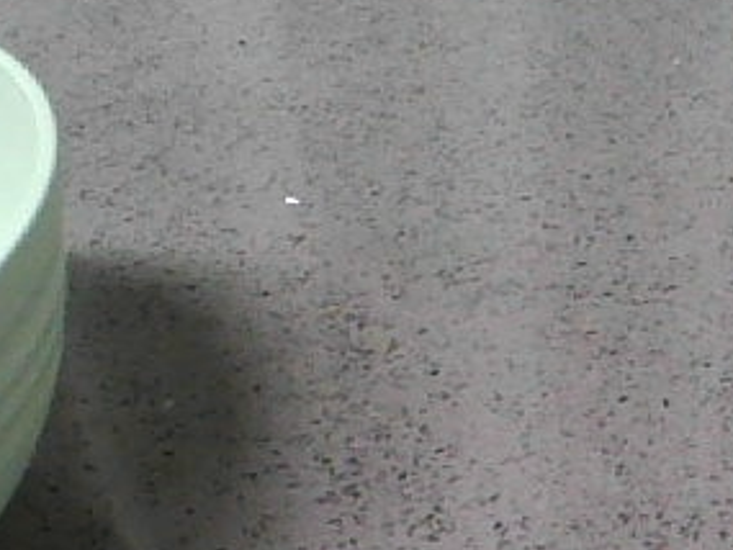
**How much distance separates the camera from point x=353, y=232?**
40.2 centimetres

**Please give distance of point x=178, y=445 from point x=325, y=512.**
4.7 centimetres

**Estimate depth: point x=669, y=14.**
51.3 centimetres

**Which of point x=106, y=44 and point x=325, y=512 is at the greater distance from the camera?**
Point x=106, y=44

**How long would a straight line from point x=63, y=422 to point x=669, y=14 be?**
30.4 centimetres

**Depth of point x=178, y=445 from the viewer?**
32.8 centimetres

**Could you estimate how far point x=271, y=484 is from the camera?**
31.2 centimetres

